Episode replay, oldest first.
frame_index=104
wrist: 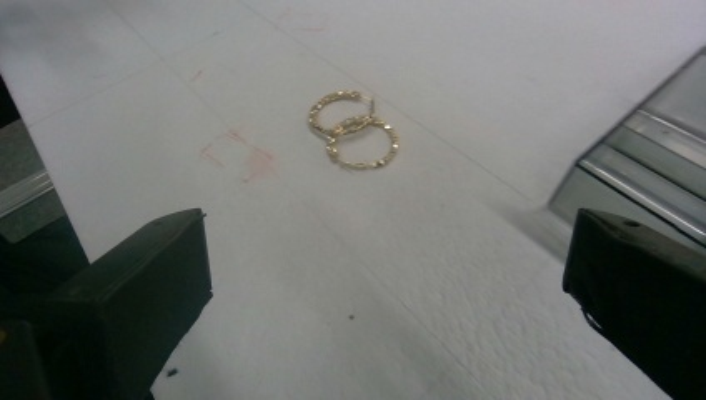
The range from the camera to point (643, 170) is 20 centimeters.
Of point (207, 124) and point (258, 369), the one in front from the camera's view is point (258, 369).
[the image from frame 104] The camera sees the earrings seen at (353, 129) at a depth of 23 centimeters.
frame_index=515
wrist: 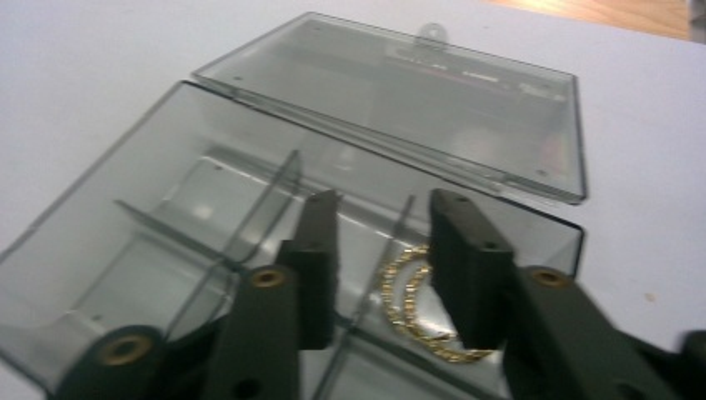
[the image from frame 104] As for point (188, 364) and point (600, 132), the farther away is point (600, 132).
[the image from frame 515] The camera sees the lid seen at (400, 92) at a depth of 22 centimeters.
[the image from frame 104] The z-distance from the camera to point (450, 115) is 24 centimeters.
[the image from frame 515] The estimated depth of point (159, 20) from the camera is 27 centimeters.
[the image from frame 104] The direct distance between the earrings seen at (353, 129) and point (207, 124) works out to 10 centimeters.
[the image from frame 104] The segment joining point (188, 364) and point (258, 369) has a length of 3 centimeters.
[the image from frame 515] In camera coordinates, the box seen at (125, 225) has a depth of 18 centimeters.
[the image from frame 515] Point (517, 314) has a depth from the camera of 7 centimeters.
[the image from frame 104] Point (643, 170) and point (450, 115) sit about 11 centimeters from each other.
